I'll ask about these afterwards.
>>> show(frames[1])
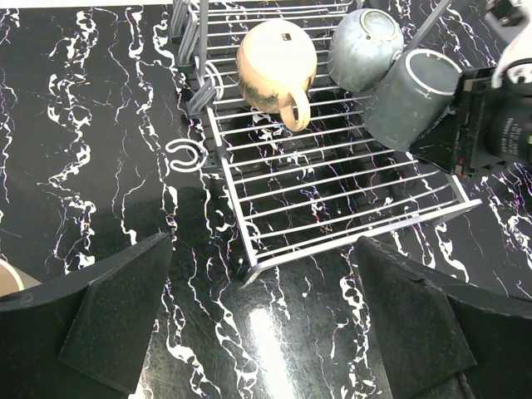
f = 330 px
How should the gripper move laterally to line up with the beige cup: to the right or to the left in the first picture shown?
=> left
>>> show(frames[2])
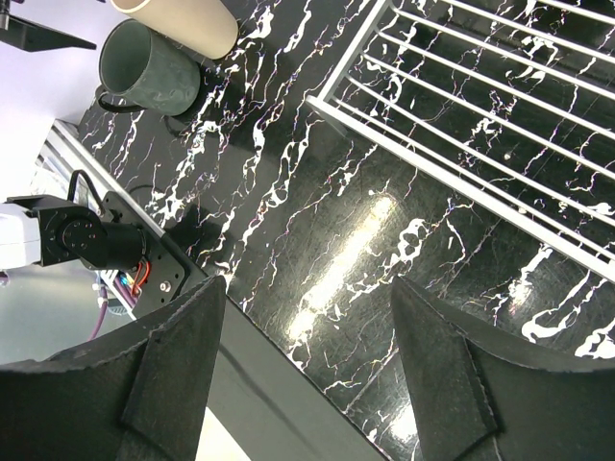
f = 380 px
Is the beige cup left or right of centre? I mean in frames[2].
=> left
